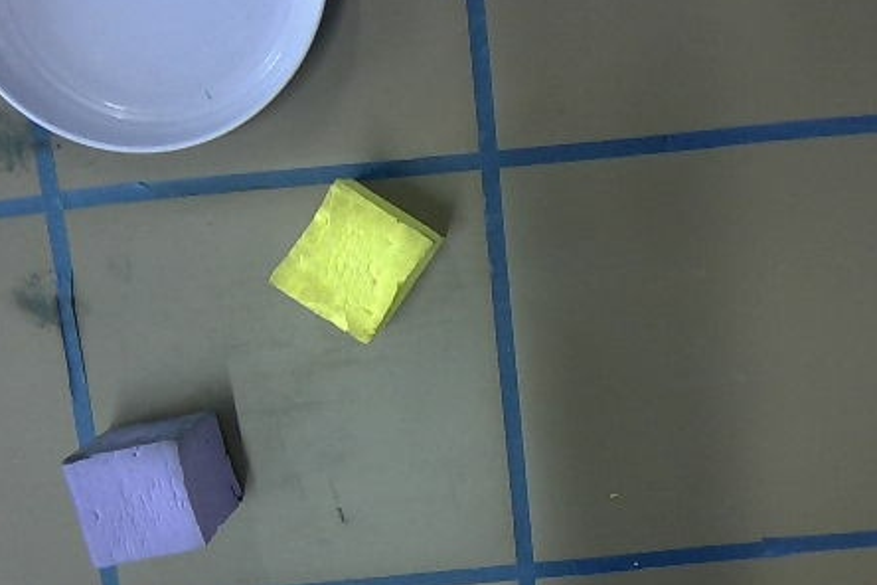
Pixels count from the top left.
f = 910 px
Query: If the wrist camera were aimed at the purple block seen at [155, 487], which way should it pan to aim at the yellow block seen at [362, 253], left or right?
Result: right
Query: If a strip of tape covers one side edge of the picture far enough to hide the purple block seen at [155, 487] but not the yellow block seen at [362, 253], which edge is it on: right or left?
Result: left
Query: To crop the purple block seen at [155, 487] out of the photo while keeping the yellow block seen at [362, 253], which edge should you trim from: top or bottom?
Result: bottom
